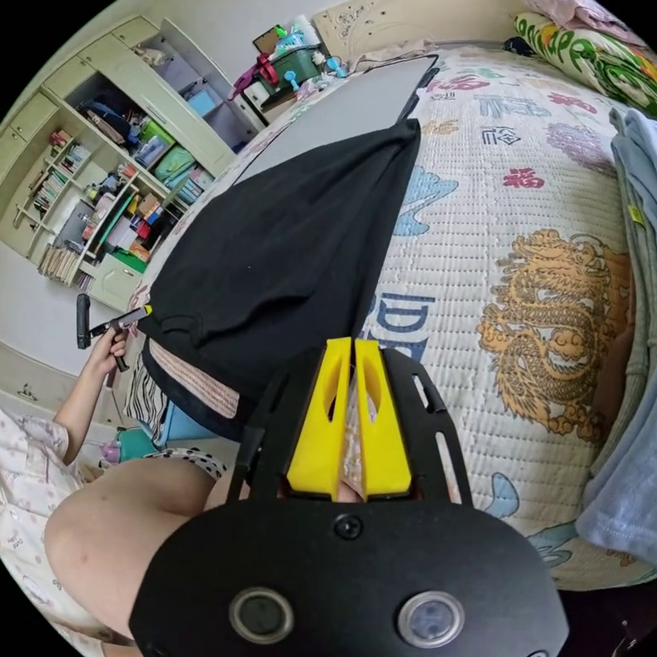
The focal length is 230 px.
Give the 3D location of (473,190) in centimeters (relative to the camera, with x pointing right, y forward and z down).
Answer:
(28.9, 38.0, -29.2)

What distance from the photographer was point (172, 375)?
0.64 m

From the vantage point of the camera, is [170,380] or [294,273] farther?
[170,380]

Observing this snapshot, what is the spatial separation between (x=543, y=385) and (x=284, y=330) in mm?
404

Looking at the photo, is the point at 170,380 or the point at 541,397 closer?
the point at 541,397

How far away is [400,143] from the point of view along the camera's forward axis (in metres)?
0.50

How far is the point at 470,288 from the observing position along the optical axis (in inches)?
12.33

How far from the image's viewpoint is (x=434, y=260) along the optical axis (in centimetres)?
35.9

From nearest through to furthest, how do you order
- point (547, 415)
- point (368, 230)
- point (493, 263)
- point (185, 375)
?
point (547, 415) < point (493, 263) < point (368, 230) < point (185, 375)

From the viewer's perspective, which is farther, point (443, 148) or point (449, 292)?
point (443, 148)

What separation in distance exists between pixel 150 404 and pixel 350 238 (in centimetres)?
181.8

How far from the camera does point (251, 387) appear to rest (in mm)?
409

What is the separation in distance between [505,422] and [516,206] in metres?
0.38

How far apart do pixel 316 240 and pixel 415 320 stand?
256mm

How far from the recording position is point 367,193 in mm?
453

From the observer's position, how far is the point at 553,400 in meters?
0.20

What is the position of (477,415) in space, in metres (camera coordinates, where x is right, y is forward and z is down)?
(0.184, 0.240, 0.104)

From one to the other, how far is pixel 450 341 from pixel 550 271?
198 millimetres

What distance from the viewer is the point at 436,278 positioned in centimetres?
34.7

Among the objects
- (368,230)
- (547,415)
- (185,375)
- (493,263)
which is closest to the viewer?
(547,415)

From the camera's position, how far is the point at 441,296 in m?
0.33

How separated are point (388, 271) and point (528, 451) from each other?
344mm

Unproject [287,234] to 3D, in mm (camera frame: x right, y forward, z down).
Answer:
(-94, 509, -214)
